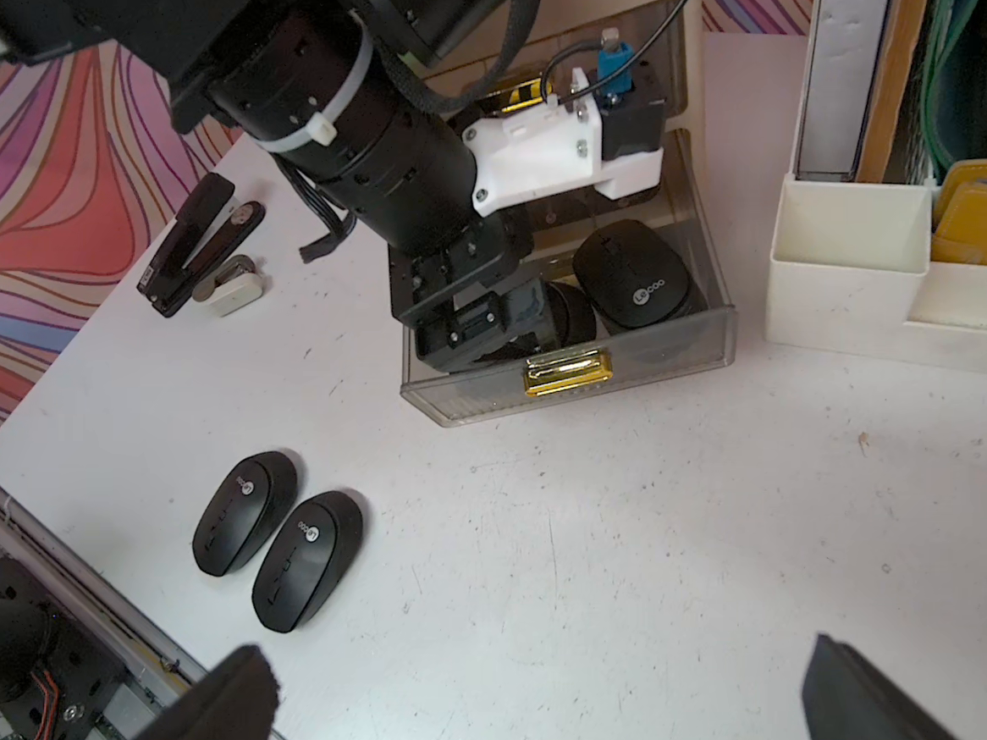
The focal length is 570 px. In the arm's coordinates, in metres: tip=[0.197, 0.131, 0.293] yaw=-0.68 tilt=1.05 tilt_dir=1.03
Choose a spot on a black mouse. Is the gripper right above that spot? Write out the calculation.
Black mouse: pixel (255, 495)
Where the gripper would land: (667, 727)
Error right in the picture ≈ -0.309 m
Error up in the picture ≈ 0.147 m
Picture right, in the arm's axes = (cos(yaw), sin(yaw)) = (cos(-0.68), sin(-0.68)) = (0.778, -0.629)
Picture up, in the arm's axes = (-sin(yaw), cos(yaw)) = (0.629, 0.778)
Move = error right × picture right + error up × picture up = -0.309 × (0.778, -0.629) + 0.147 × (0.629, 0.778) = (-0.148, 0.309) m
New position = tip + move = (0.197, 0.131) + (-0.148, 0.309) = (0.049, 0.440) m
Distance to move = √((-0.148)² + 0.309²) = 0.343 m
Lined up (within 0.02 m)? 0.343 ≥ 0.02, so no
